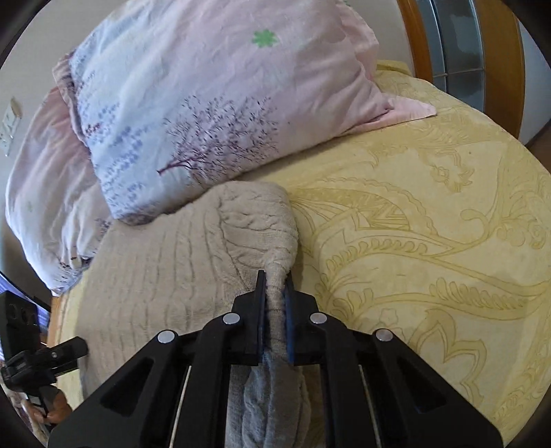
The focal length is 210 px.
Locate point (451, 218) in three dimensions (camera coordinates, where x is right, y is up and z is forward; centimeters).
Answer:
(12.8, 0.4, 11.5)

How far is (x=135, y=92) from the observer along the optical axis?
0.16 metres

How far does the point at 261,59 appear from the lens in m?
0.15

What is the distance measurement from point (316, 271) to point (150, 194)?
0.21m

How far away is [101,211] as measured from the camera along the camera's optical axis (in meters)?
0.27

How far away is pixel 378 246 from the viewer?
13.1cm

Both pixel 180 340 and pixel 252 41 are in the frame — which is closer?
pixel 180 340

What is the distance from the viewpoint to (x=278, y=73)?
157 mm

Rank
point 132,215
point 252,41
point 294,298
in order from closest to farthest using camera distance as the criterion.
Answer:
point 294,298 < point 252,41 < point 132,215

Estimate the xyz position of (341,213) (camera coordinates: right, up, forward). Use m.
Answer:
(0.051, 0.008, 0.160)

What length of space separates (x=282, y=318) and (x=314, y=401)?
0.198 feet

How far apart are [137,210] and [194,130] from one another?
13.7 cm

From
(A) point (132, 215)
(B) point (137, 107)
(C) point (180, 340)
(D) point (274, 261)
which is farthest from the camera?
(A) point (132, 215)

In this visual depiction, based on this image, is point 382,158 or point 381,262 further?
point 382,158

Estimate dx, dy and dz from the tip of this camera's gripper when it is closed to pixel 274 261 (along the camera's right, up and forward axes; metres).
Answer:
(-0.001, 0.016, -0.012)

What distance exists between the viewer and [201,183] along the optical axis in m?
0.23

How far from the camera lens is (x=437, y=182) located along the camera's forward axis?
0.14 metres

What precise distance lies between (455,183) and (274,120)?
172 millimetres

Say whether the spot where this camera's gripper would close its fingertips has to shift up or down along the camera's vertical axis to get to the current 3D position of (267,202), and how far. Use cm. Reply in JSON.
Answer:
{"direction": "up", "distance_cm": 5.2}

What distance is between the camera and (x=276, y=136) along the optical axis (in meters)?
0.20

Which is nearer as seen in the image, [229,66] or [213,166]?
[229,66]

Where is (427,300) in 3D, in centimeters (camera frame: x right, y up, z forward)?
(8.9, -4.5, 9.6)

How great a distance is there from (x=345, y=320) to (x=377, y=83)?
335mm

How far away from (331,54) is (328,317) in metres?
0.23

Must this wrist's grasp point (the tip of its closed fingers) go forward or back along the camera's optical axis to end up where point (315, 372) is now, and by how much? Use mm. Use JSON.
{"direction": "back", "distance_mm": 30}

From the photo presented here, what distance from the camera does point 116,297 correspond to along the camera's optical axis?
13.0cm

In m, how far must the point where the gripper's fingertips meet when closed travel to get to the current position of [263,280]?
0.03
